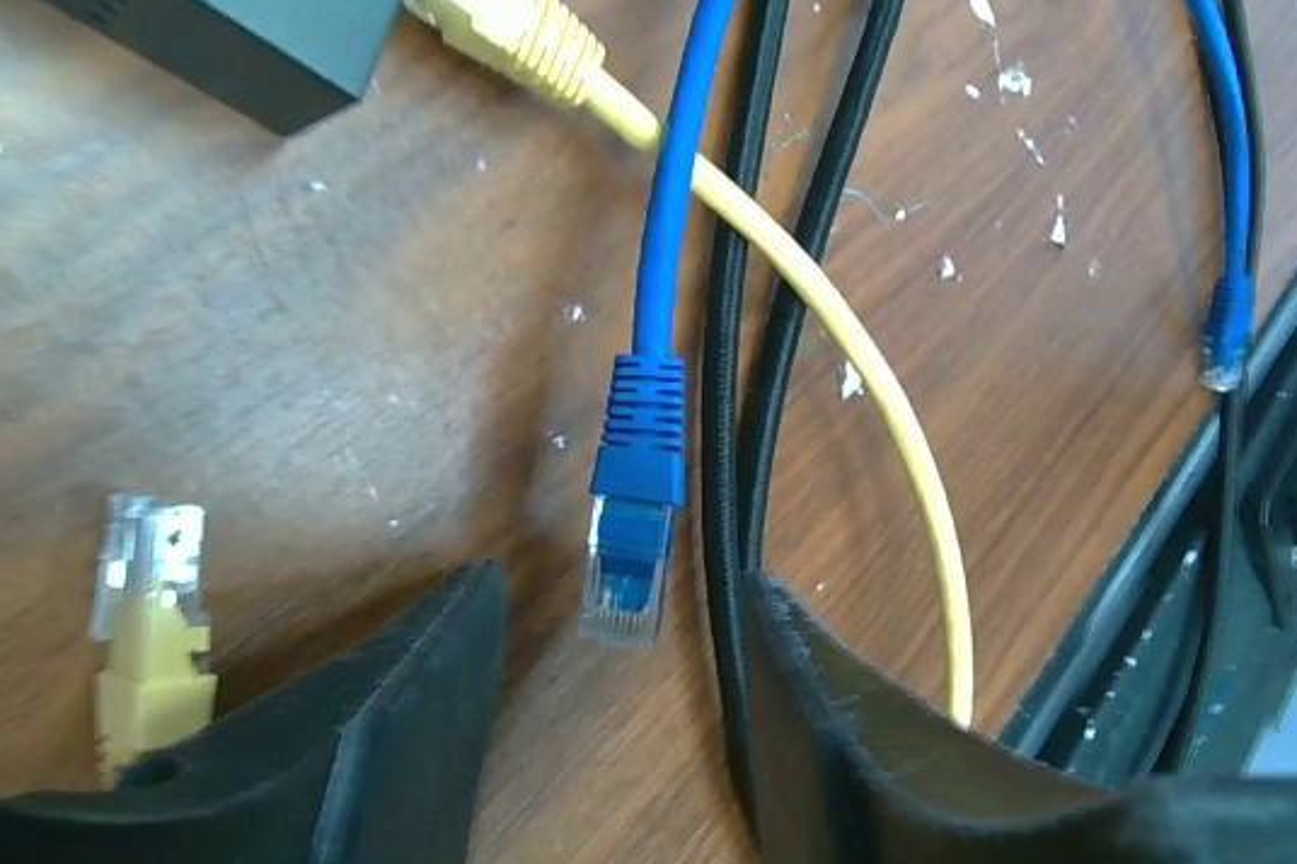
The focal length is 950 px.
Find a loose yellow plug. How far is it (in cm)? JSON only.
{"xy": [143, 623], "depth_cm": 11.2}
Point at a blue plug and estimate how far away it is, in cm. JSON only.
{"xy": [627, 540], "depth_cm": 13.7}
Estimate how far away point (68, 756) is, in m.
0.115
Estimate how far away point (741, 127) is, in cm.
17.8
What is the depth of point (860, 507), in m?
0.217
